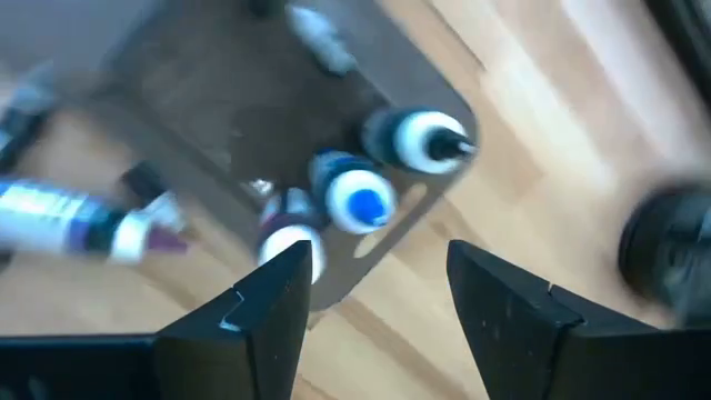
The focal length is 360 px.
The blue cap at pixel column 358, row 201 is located 7.0 cm from the end effector's fingertips.
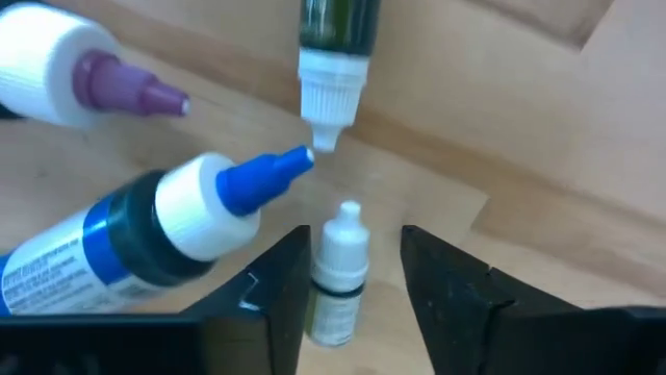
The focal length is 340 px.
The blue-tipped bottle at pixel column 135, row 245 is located 6.5 cm from the end effector's fingertips.
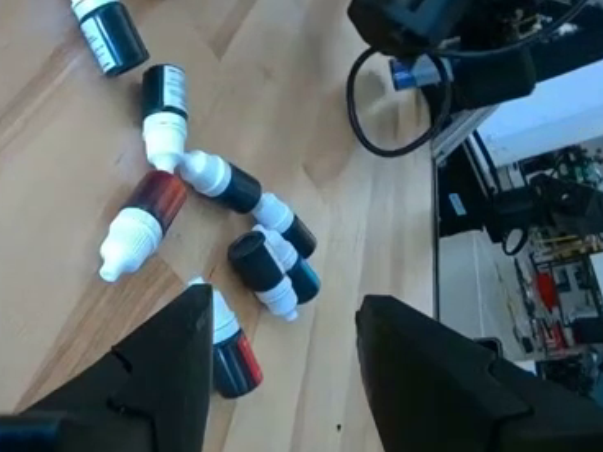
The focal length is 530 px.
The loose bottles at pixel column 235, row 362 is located 9.9 cm from the end effector's fingertips.
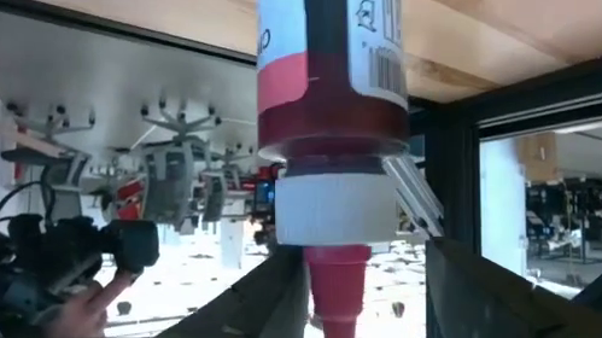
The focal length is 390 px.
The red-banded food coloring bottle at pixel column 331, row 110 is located 4.6 cm from the end effector's fingertips.
